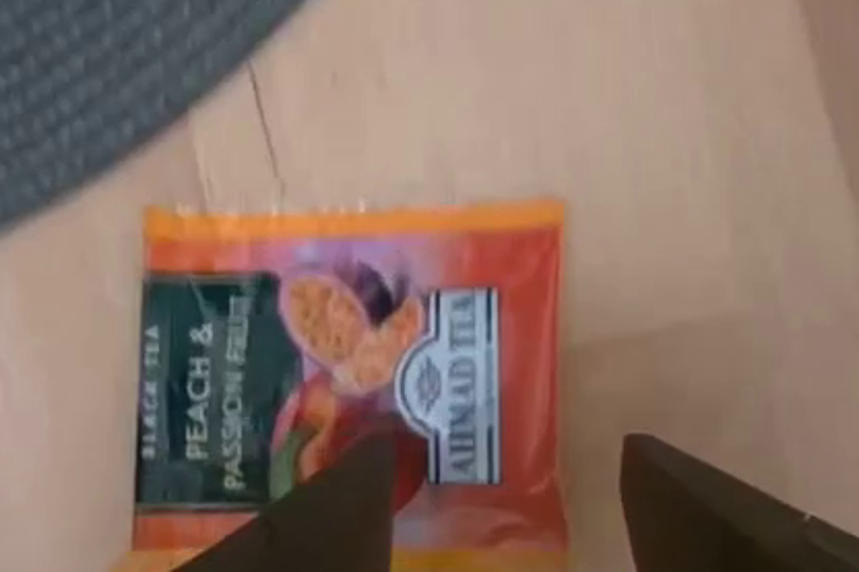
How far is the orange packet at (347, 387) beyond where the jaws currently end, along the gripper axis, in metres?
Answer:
0.014 metres
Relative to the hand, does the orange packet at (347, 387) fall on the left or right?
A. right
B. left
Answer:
B
